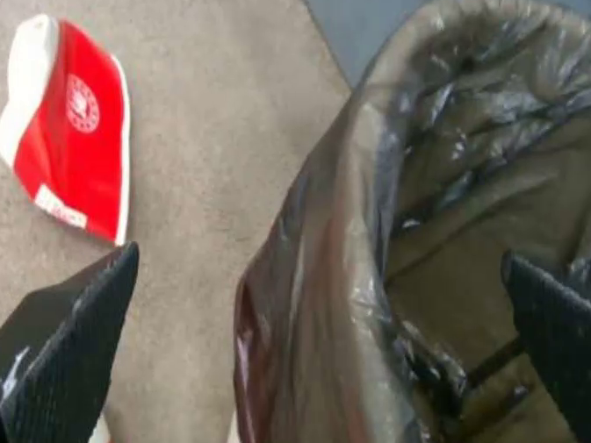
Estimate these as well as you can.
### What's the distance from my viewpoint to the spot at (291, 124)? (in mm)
about 460 mm

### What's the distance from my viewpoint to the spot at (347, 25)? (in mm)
about 496 mm

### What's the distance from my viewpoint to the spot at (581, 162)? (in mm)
about 231 mm

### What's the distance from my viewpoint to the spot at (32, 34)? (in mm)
about 316 mm

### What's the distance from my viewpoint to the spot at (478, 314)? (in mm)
about 288 mm

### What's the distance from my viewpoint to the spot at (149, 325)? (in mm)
about 317 mm

